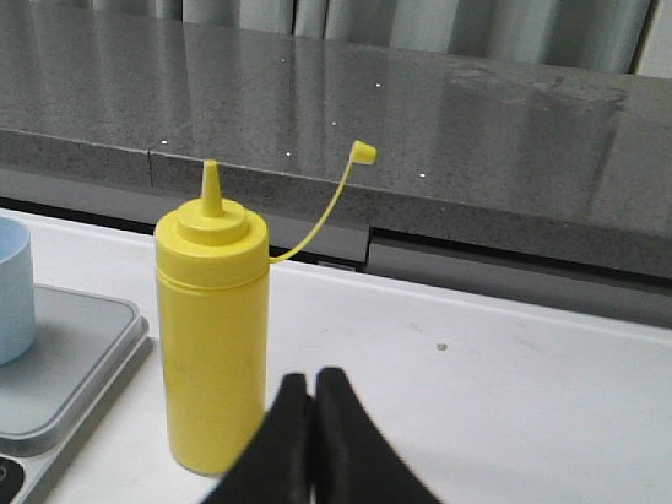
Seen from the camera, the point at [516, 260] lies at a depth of five hundred eighty-six millimetres.
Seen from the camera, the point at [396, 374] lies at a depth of four hundred eighty-one millimetres.
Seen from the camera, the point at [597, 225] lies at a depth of five hundred twenty-four millimetres.
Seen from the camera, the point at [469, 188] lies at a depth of five hundred sixty-eight millimetres.
